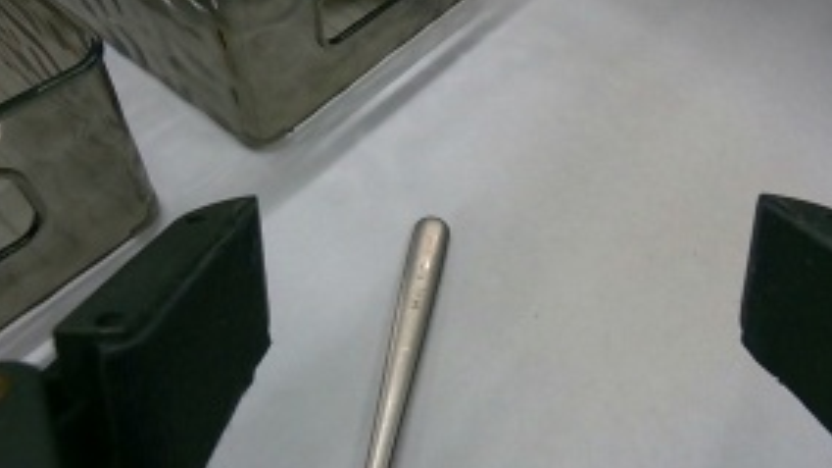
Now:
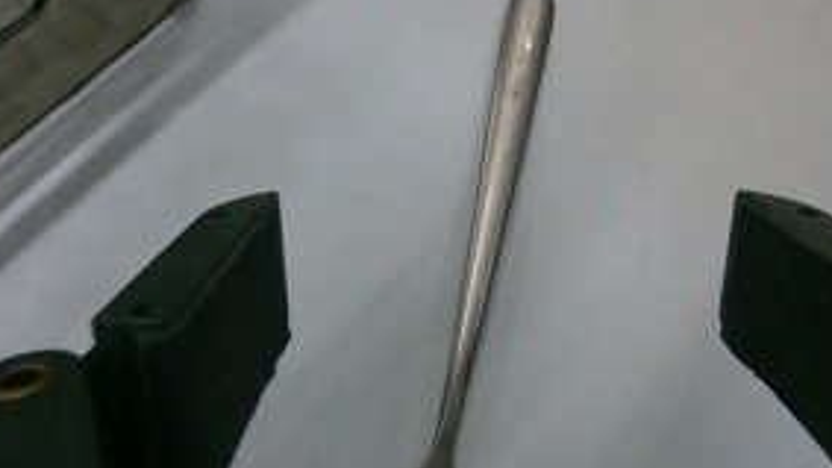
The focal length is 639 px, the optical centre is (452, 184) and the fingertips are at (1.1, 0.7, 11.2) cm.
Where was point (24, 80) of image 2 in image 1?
[1, 292]
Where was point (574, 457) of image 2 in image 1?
out of view
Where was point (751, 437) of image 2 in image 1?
out of view
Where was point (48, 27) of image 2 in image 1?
[33, 250]
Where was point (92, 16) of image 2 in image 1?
[69, 239]
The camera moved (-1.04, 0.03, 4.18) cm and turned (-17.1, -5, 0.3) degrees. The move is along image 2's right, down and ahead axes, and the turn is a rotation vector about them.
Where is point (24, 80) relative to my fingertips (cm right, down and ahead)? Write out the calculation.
Match in image 1: (1, 292)
Lens distortion: small
With the camera's turn undone = (1, 292) rotated by (17.1, 5, -0.3) degrees = (82, 101)
Shift in x = 82 - 24 = 58 px
Pixels from centre = 82 - 452 = -370 px
Depth = (focal length * move right - pixels from centre * move ahead) / shift = (639 * (-1.04) - (-370) * 4.18) / 58 = (-664.56 - (-1546.6)) / 58 = 882.04 / 58 = 15.2 cm
Right of the camera ≈ -10.3 cm
Down from the camera ≈ -2.5 cm
From the fingertips = (right, down, depth) - fingertips = (-10.3, -2.5, 15.2) - (1.1, 0.7, 11.2) = (-11.4, -3.2, 4.0) cm
Between the fingers? no
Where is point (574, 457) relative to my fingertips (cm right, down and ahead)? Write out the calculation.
Match in image 1: out of view, so can't triangulate
Depth ≈ 14.7 cm
Right of the camera = (x - centre x) * depth / focal length = (574 - 452) * 14.7 / 639 = 2.8 cm
Down from the camera = (y - centre y) * depth / focal length = (457 - 184) * 14.7 / 639 = 6.3 cm
From the fingertips = (right, down, depth) - fingertips = (2.8, 6.3, 14.7) - (1.1, 0.7, 11.2) = (1.7, 5.6, 3.5) cm
Between the fingers? no
